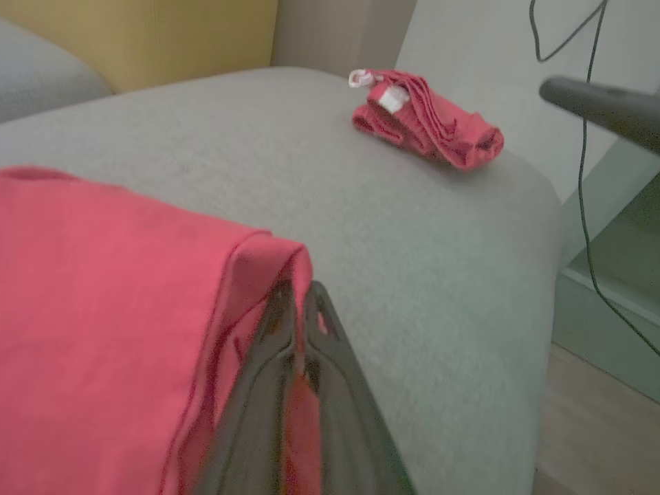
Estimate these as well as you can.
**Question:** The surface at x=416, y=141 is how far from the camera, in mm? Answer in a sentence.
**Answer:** The estimated depth of the surface at x=416, y=141 from the camera is 353 millimeters.

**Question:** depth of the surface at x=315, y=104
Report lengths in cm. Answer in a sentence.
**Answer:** The range from the camera to the surface at x=315, y=104 is 46.0 centimeters.

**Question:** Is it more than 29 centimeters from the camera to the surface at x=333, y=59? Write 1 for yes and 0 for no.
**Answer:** 1

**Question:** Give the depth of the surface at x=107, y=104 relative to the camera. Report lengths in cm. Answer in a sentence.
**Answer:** The surface at x=107, y=104 appears at a camera distance of 32.9 centimeters.

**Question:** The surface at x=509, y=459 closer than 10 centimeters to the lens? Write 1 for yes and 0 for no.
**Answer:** 0

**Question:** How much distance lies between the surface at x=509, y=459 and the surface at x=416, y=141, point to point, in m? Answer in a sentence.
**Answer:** The actual distance between the surface at x=509, y=459 and the surface at x=416, y=141 is close to 0.280 meters.

